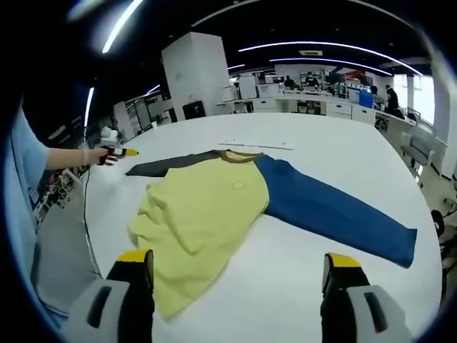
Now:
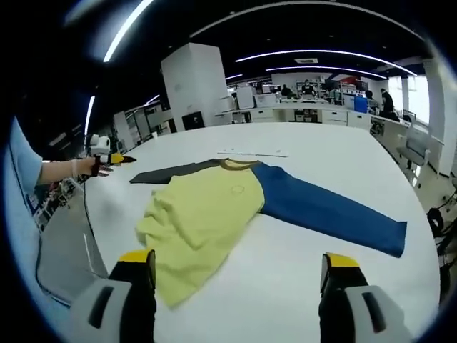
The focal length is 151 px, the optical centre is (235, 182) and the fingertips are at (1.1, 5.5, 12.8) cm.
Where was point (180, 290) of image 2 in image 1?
[176, 300]
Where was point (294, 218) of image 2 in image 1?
[300, 220]
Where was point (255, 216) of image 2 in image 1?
[259, 217]
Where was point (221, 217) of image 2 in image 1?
[221, 217]
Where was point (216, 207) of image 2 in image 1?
[215, 205]
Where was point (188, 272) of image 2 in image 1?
[182, 282]
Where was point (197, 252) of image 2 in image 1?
[194, 258]
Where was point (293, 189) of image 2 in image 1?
[299, 186]
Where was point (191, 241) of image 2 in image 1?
[187, 245]
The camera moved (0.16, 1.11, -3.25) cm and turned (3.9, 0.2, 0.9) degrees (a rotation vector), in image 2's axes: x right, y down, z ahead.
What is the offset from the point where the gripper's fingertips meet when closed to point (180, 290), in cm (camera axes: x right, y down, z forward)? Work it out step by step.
Match in image 1: (176, 300)
Lens distortion: too large to triangulate
Estimated depth ~ 16.4 cm
Right of the camera ~ -7.9 cm
Down from the camera ~ 15.4 cm
From the fingertips = (right, down, depth) - fingertips = (-7.9, 15.4, 16.4) - (1.1, 5.5, 12.8) = (-9.0, 9.9, 3.6) cm
If I closed now, would that point be between the fingertips? no
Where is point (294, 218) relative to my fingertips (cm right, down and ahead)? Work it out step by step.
Match in image 1: (300, 220)
Lens distortion: too large to triangulate
Estimated depth ~ 25.0 cm
Right of the camera ~ 10.5 cm
Down from the camera ~ 6.3 cm
From the fingertips = (right, down, depth) - fingertips = (10.5, 6.3, 25.0) - (1.1, 5.5, 12.8) = (9.4, 0.8, 12.2) cm
If I closed now, would that point be between the fingertips? no
